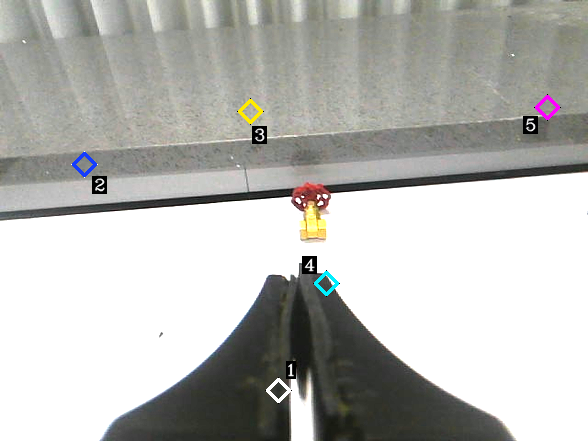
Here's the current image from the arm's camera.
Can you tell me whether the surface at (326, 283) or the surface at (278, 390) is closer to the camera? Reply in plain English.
The surface at (278, 390) sits closer.

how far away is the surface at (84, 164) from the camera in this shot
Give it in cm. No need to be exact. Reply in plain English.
Its depth is about 60 cm.

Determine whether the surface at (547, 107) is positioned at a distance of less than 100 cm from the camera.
yes

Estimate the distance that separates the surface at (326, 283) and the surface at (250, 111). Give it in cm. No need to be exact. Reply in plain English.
About 57 cm apart.

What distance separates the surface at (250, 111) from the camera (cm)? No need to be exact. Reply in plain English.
Estimated at 66 cm.

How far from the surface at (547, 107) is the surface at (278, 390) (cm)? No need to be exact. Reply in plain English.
64 cm

